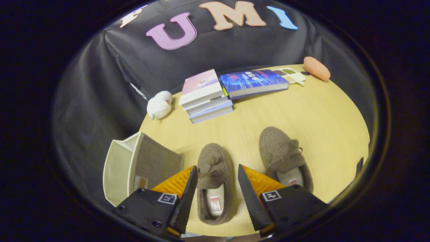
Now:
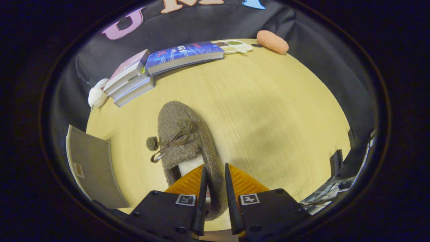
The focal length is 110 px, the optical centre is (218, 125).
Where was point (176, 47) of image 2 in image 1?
[245, 73]
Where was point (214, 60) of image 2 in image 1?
[281, 90]
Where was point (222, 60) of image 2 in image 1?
[287, 90]
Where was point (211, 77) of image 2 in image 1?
[286, 107]
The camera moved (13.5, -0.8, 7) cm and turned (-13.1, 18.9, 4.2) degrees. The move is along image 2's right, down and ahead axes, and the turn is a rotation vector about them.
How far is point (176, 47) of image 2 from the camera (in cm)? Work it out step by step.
Match in image 1: (245, 73)
Lens distortion: too large to triangulate
Estimated depth ~ 32.7 cm
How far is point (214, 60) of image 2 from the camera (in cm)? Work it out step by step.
Match in image 1: (281, 90)
Lens distortion: too large to triangulate
Estimated depth ~ 33.4 cm
